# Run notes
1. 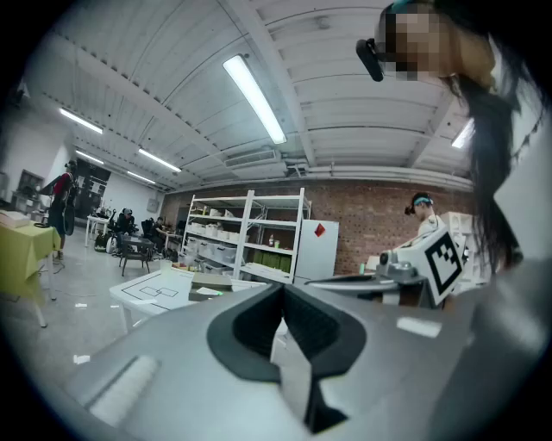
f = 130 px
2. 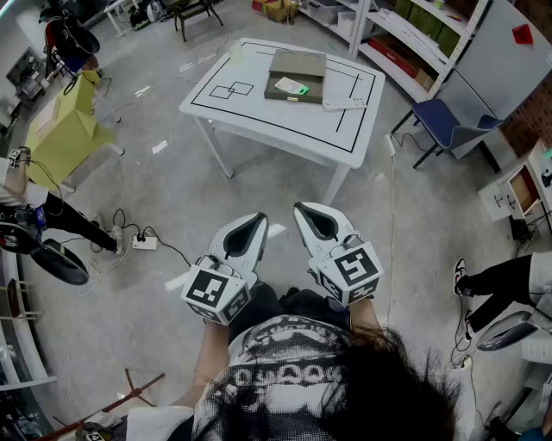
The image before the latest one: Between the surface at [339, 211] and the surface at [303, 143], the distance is 4.6 ft.
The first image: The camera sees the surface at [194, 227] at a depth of 9.5 ft.
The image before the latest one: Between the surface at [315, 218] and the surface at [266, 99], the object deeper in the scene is the surface at [315, 218].
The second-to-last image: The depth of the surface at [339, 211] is 7.7 ft.
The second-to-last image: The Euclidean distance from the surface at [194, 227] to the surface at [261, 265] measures 6.5 ft.
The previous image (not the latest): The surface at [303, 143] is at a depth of 6.4 ft.
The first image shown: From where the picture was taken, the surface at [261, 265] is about 7.3 ft away.
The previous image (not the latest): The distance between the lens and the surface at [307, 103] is 4.6 ft.
